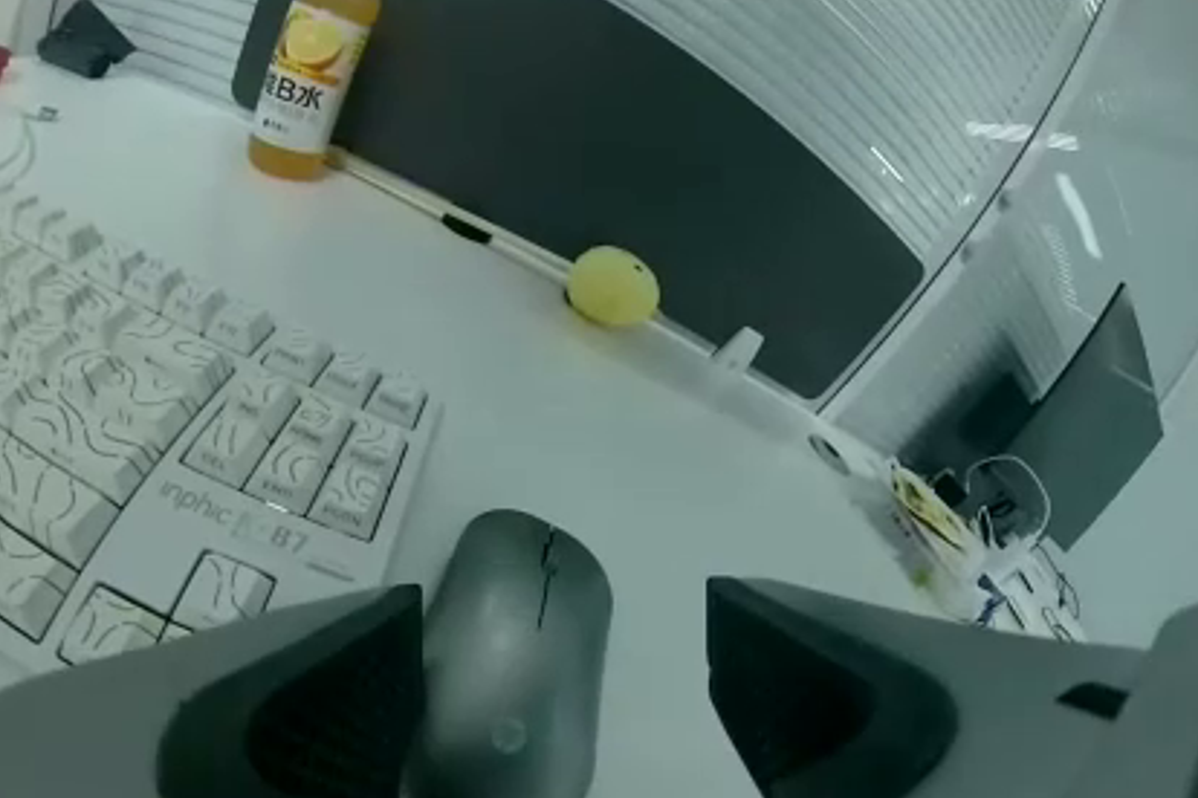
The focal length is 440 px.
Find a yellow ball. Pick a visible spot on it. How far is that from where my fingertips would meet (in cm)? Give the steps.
Where the fingertips would meet: pixel (607, 573), depth ≈ 11.0 cm
Yellow ball: pixel (614, 287), depth ≈ 36.3 cm
Forward = object depth − fingertip depth = 36.3 − 11.0 = 25.3 cm
Right of the fingertips ≈ 2.4 cm
Down from the fingertips ≈ -12.5 cm
Distance = √(forward² + right² + down²) = √(25.3² + 2.4² + (-12.5)²) = 28.3 cm
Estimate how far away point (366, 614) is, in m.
0.066
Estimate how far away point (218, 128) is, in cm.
28.2
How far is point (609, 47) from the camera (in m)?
0.319
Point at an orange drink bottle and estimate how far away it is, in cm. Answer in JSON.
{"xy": [313, 56], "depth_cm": 23.6}
